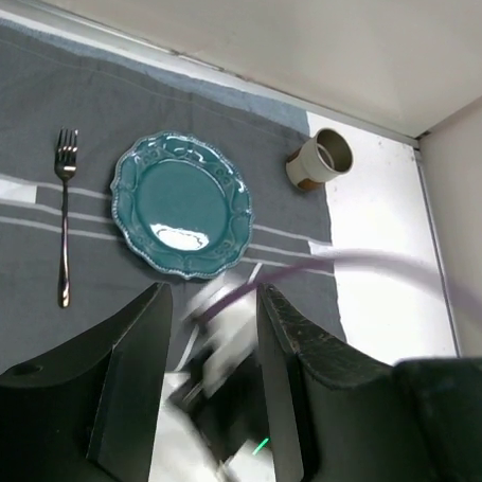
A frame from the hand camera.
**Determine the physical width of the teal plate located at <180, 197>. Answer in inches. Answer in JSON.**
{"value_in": 7.9}

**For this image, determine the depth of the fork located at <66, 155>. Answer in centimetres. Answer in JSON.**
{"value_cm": 49.2}

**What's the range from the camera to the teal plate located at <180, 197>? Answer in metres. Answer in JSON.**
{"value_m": 0.559}

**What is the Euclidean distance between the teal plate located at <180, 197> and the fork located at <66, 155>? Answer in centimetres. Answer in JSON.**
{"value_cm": 15.2}

